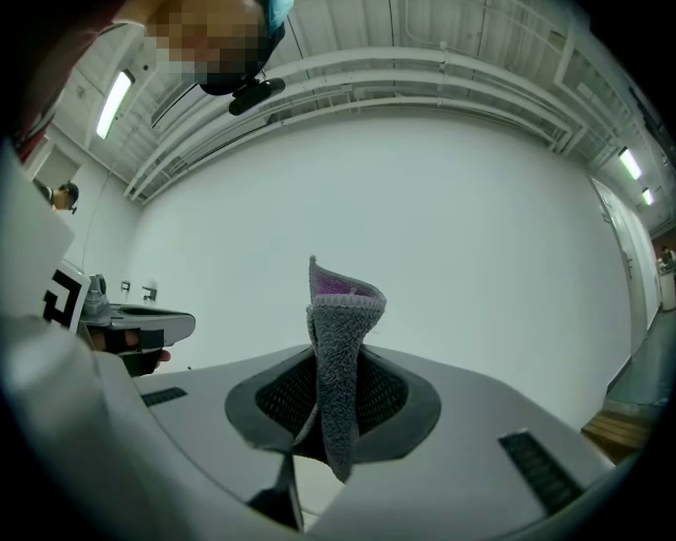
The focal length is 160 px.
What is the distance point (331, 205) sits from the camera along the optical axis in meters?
0.75

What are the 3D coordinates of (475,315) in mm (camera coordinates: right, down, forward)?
(504, 176, 462)

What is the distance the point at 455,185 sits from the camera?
2.142 ft

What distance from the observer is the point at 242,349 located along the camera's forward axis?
59.9cm

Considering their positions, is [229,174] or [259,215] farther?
[229,174]

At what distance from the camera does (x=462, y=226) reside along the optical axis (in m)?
0.58

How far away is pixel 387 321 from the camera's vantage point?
1.740 ft

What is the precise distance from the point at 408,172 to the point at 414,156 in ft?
0.53

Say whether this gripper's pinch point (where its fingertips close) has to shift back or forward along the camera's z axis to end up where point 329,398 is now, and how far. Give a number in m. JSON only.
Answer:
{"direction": "back", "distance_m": 0.024}

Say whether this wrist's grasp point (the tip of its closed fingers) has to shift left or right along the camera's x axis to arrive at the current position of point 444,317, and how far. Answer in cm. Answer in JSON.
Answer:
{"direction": "right", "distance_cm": 38.3}

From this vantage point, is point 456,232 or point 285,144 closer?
point 456,232

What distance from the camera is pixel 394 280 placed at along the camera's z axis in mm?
572

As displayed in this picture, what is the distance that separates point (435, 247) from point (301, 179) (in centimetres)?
80.3

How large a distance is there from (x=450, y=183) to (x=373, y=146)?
0.52 meters

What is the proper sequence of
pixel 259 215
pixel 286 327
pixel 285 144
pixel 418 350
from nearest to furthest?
pixel 418 350
pixel 286 327
pixel 259 215
pixel 285 144

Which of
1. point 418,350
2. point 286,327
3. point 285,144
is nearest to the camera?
point 418,350

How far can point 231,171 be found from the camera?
107.8cm

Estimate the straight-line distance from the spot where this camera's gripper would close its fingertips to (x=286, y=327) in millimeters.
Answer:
561

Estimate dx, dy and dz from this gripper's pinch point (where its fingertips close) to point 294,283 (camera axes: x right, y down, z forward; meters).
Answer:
(-0.178, 0.016, 0.545)

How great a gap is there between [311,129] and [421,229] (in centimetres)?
120.9

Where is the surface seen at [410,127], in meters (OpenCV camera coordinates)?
(0.519, -1.009, 0.866)

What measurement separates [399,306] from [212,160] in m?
2.18

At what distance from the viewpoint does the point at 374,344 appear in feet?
1.68

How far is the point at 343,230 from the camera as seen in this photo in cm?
68.5

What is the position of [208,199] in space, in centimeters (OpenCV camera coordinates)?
(-105.4, -55.5, 102.5)

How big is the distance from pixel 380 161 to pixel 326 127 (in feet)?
2.12
